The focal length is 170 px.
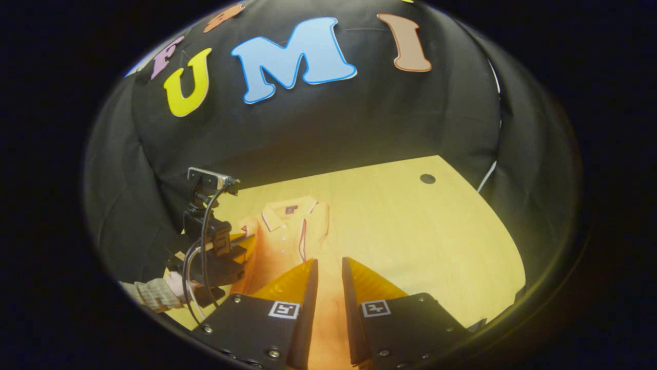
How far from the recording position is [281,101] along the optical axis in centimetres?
42.2

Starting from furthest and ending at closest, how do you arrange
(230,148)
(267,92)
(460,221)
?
(230,148)
(267,92)
(460,221)

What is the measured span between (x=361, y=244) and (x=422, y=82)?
1.954 feet

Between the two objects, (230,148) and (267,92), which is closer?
(267,92)

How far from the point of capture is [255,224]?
17.79 inches

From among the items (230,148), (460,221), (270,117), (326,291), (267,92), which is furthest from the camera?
(230,148)

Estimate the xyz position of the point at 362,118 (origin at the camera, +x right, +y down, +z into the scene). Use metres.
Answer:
(0.106, -0.259, 0.481)

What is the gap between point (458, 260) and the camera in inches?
9.72

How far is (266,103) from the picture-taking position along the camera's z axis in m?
0.420

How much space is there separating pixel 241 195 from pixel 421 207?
0.690m

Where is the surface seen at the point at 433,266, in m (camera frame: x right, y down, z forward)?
(0.220, 0.185, 0.260)

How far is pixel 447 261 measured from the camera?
0.256 meters

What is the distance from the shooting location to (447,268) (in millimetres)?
242

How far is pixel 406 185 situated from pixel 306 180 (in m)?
0.374

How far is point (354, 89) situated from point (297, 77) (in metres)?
0.173

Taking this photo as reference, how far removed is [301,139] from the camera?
1.739 ft

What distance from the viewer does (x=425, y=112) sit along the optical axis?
0.454m

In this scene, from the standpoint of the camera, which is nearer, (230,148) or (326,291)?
(326,291)

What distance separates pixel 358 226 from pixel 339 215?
72mm

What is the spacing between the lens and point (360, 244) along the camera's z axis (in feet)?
1.181

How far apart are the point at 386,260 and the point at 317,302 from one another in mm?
176

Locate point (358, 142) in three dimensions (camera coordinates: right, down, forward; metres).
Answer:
(0.102, -0.187, 0.555)

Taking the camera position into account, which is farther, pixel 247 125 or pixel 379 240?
pixel 247 125
